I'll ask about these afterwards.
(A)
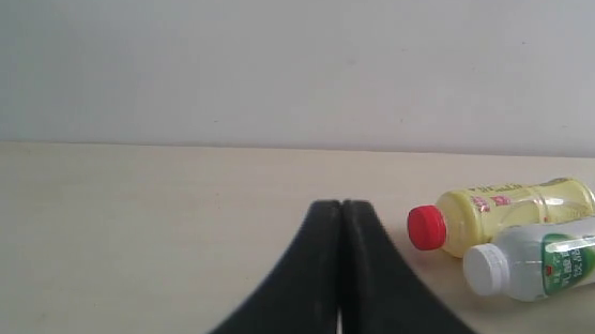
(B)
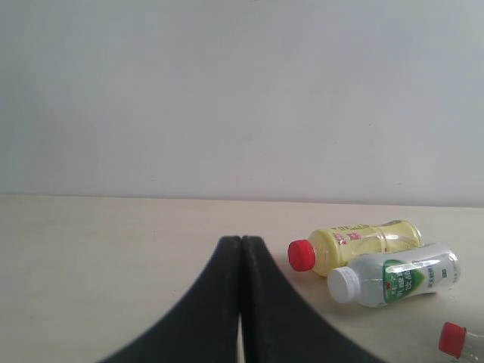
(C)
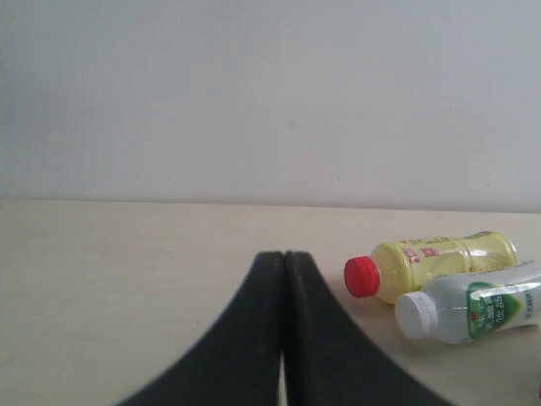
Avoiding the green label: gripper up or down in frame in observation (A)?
Up.
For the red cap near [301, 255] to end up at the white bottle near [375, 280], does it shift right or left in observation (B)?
Right.
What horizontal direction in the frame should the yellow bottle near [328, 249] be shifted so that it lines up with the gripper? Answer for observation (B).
Left.
